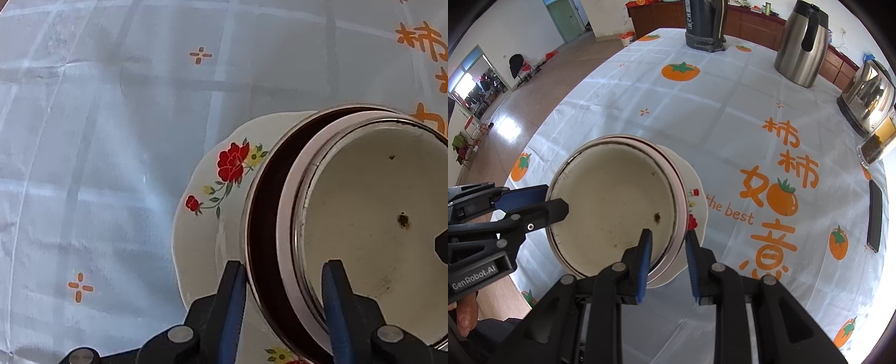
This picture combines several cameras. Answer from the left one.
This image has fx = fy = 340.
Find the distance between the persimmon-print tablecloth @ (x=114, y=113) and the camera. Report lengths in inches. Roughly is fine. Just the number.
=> 11
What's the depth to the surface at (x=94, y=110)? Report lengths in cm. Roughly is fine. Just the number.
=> 27
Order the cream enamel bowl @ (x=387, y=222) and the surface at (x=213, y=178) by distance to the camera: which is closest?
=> cream enamel bowl @ (x=387, y=222)
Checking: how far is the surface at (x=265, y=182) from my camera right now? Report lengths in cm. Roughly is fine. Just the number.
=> 13
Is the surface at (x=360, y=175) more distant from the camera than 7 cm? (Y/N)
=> Y
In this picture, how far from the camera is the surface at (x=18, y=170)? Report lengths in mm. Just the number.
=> 252
